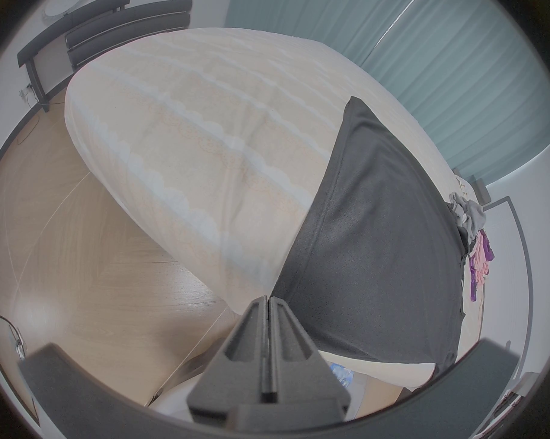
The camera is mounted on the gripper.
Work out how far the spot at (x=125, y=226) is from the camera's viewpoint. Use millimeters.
418

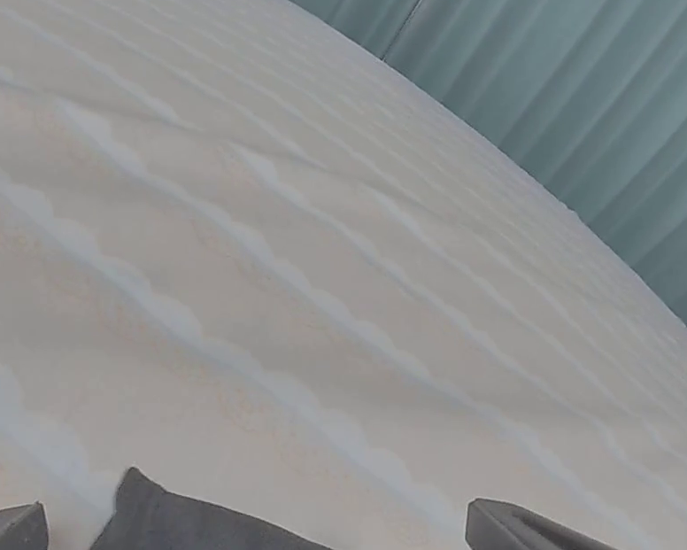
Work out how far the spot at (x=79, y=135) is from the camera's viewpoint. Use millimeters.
231

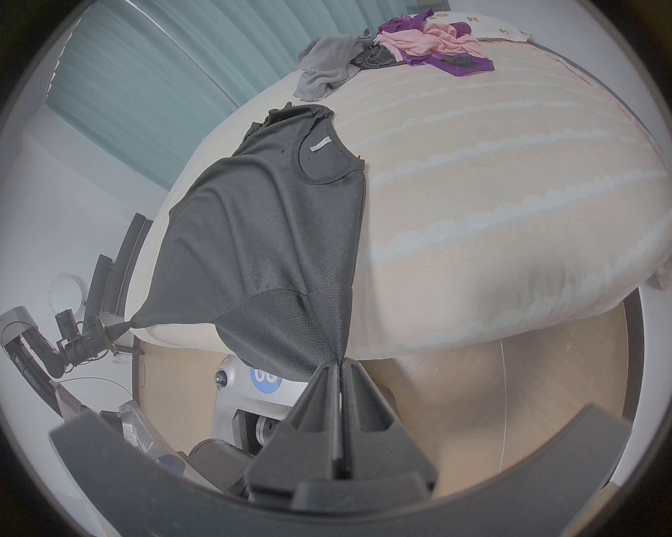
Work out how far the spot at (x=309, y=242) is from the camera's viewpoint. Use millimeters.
147

